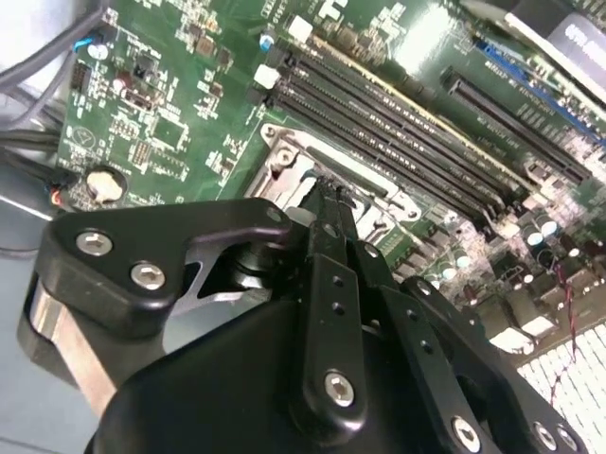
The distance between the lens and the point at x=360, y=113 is 18.1 centimetres.
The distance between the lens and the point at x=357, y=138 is 18.9 centimetres.
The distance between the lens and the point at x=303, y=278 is 9.5 centimetres.
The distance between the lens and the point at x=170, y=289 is 7.0 centimetres.
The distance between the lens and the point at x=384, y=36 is 16.2 centimetres.
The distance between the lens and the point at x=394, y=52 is 16.6 centimetres.
